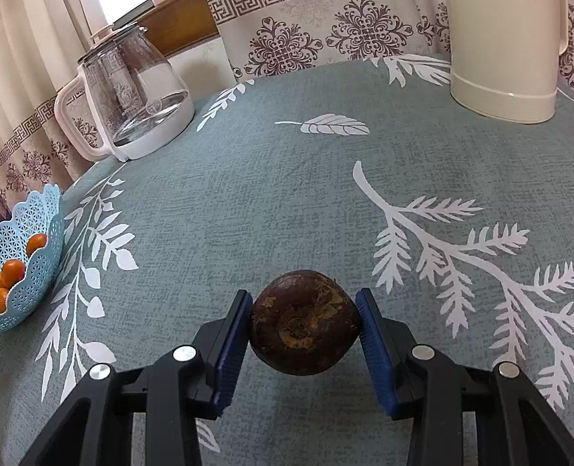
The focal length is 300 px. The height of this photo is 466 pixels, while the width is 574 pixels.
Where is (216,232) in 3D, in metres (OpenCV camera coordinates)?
(-0.052, -0.001, 0.215)

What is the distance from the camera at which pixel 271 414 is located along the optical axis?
0.116 m

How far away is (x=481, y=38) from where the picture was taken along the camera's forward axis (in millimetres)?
175

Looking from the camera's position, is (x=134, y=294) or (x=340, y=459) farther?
(x=134, y=294)

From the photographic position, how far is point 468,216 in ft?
0.498

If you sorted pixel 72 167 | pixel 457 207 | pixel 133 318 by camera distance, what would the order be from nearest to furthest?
1. pixel 457 207
2. pixel 133 318
3. pixel 72 167

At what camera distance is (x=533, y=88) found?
0.175 m

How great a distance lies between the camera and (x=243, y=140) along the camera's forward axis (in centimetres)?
30.0

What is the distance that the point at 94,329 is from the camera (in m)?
0.186

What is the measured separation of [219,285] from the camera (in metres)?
0.180

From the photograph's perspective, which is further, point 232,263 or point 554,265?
point 232,263

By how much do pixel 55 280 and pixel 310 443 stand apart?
305 millimetres

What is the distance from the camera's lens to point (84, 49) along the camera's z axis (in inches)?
17.76

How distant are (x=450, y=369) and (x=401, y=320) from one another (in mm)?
62

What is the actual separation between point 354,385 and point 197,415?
0.074 m

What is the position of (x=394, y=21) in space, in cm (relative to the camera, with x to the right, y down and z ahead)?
(16.3, -32.9, 35.4)

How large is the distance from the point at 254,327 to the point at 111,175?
0.385 metres

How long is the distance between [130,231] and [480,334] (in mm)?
282

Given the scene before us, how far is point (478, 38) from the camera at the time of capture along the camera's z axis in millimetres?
179

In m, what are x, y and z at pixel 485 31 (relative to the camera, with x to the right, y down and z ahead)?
(0.169, -0.173, 0.168)

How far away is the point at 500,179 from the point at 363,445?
7.12 inches

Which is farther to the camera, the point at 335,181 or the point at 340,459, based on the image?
the point at 335,181

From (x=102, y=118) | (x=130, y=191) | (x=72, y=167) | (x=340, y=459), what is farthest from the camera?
(x=72, y=167)
